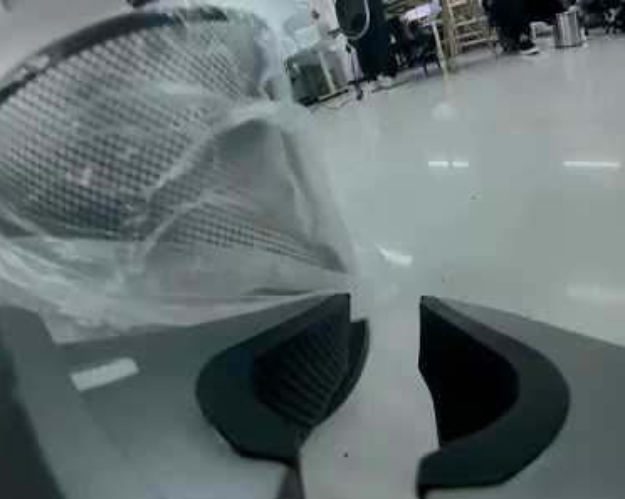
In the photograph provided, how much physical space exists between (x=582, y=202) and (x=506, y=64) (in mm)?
1700

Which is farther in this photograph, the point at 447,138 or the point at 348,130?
the point at 348,130

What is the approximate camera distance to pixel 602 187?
0.619 ft

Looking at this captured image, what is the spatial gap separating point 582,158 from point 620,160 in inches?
2.54

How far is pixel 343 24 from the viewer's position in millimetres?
1582

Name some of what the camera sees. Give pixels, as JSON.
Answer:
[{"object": "bagged basket", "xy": [121, 162]}]

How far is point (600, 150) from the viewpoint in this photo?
0.221 meters

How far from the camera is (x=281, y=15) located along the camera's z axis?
10.641 ft

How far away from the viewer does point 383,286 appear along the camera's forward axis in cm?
29.0

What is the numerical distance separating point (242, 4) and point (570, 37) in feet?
14.401

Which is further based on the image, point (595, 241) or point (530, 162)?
point (530, 162)

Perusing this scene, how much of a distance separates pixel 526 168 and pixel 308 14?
443.0 cm

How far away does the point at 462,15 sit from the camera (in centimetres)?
289.6

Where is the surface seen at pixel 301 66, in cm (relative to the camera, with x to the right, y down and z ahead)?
(-33.9, -292.8, 353.2)

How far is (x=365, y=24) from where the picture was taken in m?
1.461

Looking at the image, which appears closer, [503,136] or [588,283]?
[588,283]

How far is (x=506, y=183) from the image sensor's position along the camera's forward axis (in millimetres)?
301

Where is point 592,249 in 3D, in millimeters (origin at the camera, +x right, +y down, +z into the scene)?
(275, 21, 163)
